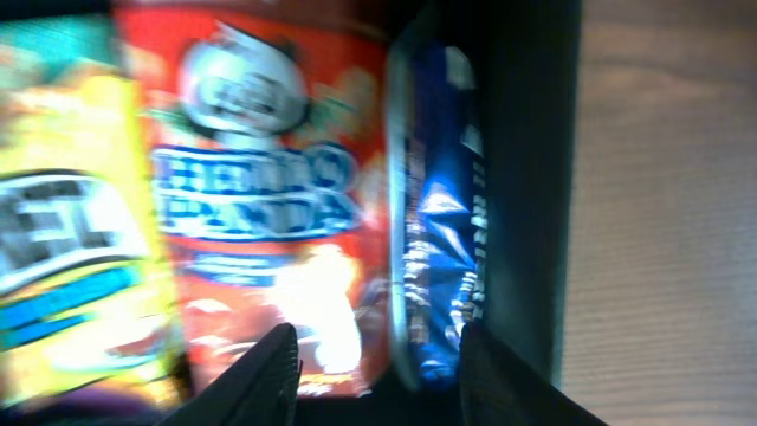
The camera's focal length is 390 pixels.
(1) If the photo were rotated a quarter turn clockwise, would the yellow snack pack end up nearer the bottom or top?
Solution: top
(2) If something struck the yellow snack pack on its right as seen in the photo, would the yellow snack pack move toward the middle or the edge of the frame?
Solution: the edge
